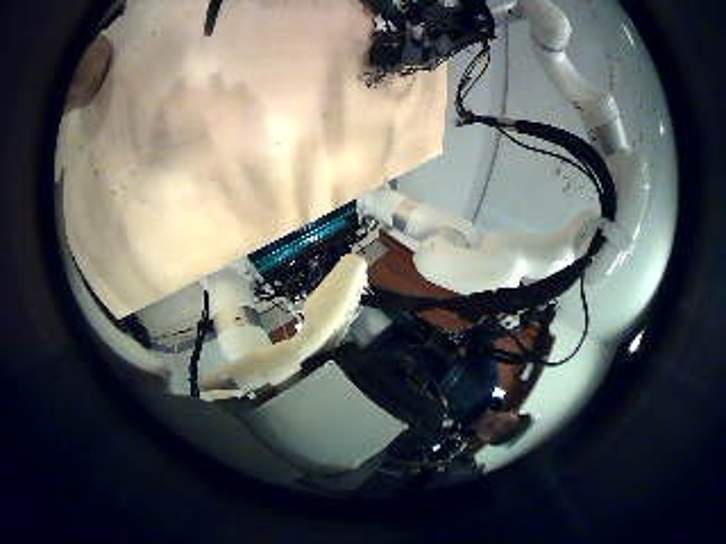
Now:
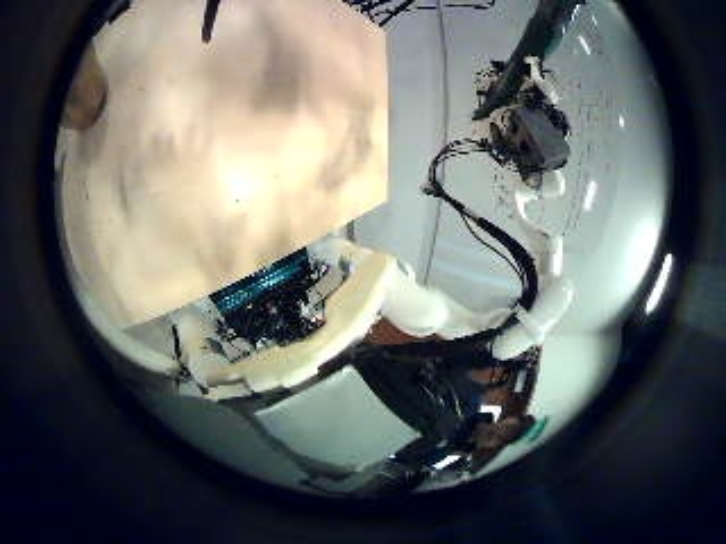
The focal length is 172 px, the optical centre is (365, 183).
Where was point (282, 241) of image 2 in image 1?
[331, 193]
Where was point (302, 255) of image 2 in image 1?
[351, 208]
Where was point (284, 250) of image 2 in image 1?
[333, 203]
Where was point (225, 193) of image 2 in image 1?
[263, 137]
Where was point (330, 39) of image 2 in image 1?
out of view
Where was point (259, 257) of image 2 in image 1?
[305, 211]
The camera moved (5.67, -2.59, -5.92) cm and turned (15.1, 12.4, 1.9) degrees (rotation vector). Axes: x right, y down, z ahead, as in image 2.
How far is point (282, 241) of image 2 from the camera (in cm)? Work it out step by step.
Same point in image 1: (331, 193)
Lens distortion: too large to triangulate
Depth by eye ~ 39.3 cm
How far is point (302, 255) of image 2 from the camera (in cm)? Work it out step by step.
Same point in image 1: (351, 208)
Lens distortion: small
Corrected for the turn = (351, 208) rotated by (-15.1, -12.4, -1.9) degrees = (311, 261)
Disparity in x = 311 - 302 = 9 px, too small to triangulate
Depth by eye ~ 50.7 cm
